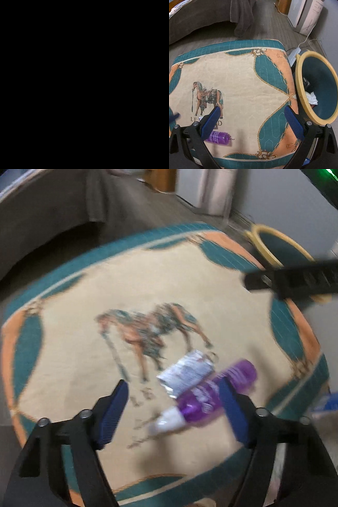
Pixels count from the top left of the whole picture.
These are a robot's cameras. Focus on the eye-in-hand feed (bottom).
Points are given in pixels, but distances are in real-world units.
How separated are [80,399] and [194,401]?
12.8 cm

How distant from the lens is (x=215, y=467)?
12.8 centimetres

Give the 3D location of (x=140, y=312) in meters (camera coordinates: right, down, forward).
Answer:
(-0.038, -0.034, 0.207)

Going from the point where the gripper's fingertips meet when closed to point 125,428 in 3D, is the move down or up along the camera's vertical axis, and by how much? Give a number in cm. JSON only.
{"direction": "down", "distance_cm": 6.0}

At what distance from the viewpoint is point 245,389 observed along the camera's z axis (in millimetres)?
150

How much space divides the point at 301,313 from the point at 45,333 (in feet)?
1.384

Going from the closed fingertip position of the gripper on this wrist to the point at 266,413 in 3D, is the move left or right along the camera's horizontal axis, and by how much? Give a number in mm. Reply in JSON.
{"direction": "right", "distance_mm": 49}

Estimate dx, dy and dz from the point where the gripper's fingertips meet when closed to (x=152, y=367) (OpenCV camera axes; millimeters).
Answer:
(-22, -4, 49)

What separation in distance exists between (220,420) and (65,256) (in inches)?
33.93

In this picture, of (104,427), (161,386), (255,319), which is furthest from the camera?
(255,319)

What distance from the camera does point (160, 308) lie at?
21.0 centimetres

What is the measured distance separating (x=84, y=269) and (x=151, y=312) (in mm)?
147

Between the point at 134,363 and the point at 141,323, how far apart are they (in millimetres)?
52

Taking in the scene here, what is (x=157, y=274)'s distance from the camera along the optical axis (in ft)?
0.763

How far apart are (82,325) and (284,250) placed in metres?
0.545

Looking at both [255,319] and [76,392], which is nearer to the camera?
[76,392]

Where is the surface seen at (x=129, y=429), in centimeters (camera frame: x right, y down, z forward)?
(-4.3, 9.8, 14.8)

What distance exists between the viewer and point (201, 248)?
0.847ft

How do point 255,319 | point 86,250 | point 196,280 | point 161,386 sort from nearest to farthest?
point 161,386 < point 255,319 < point 196,280 < point 86,250

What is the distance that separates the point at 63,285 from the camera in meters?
0.213

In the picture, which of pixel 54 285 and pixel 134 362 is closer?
pixel 134 362

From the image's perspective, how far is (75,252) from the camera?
59.3 centimetres

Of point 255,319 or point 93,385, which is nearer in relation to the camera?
point 93,385

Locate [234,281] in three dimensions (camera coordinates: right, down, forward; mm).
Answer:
(104, -91, 231)

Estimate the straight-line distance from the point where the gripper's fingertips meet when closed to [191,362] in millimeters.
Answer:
50

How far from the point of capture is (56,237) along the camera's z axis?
67.0 cm

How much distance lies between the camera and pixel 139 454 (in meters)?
0.136
